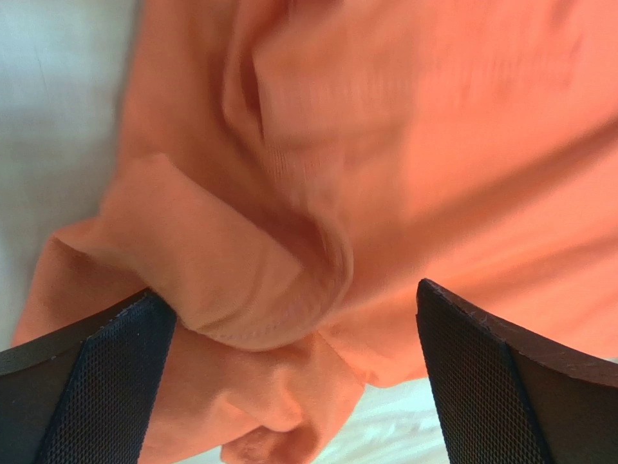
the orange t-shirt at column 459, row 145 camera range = 18.4 centimetres.
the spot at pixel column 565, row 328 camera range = 26.4 centimetres.
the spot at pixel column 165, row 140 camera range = 13.3 centimetres.
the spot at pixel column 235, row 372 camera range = 15.1 centimetres.
